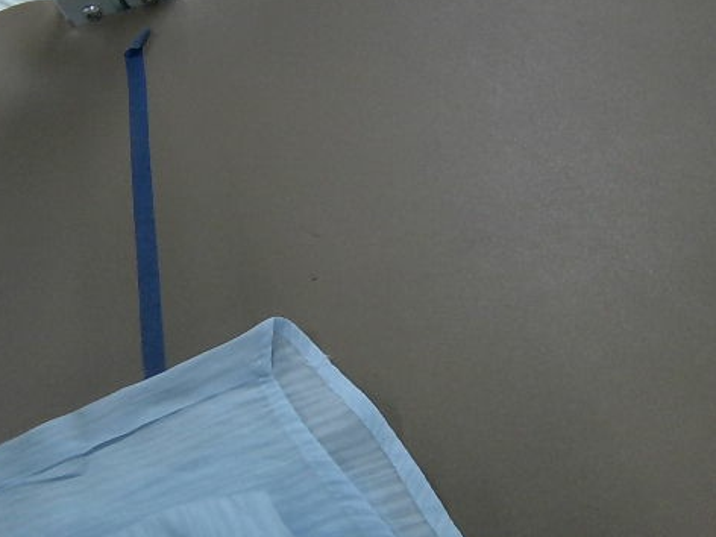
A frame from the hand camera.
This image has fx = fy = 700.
What's the distance from my viewpoint to pixel 458,272 in centimeters? That's 29.2 centimeters.
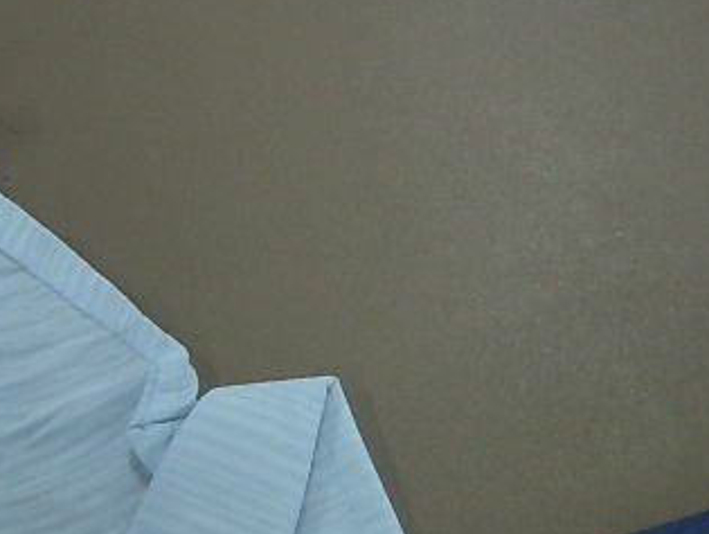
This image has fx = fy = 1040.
What's the distance from my viewpoint to pixel 611,147 in centimeters? That's 35.5 centimeters.
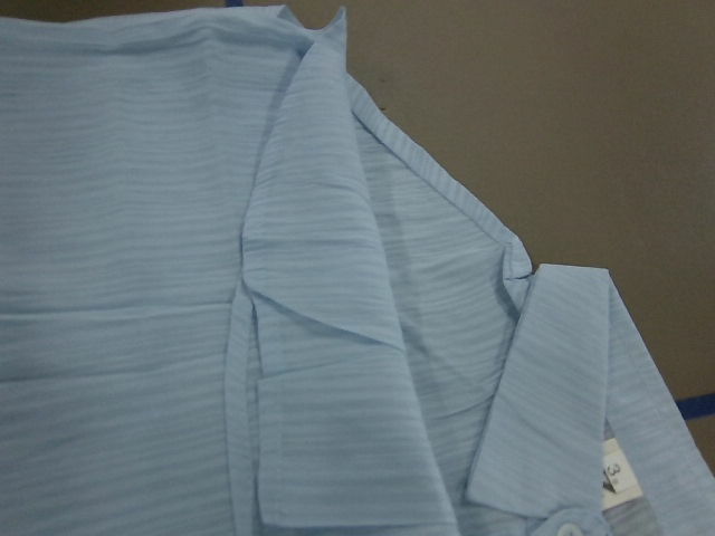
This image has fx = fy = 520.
What's the distance from my viewpoint to pixel 108,382 in centimeters? That's 19.6 centimeters.
